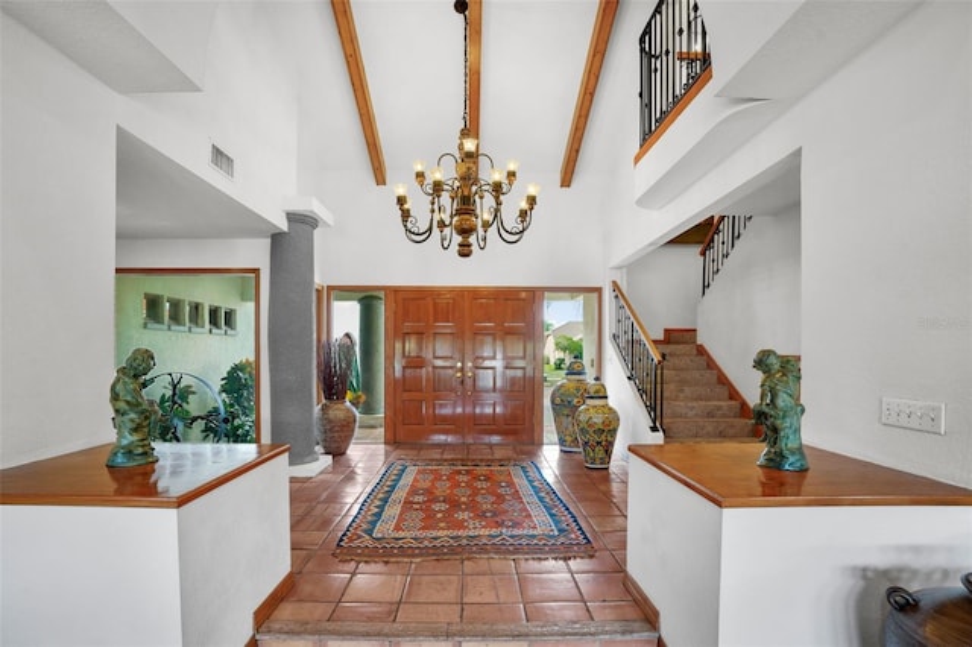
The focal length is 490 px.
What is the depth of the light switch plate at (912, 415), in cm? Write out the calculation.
Opposite edges: (879, 412), (945, 419)
Physical size ≈ 22.8 cm
Size in the image = √((945 - 879)² + (419 - 412)²) = 66 px
Depth = focal length × physical size / size in the image = 490 × 22.8 / 66 = 169.3 cm
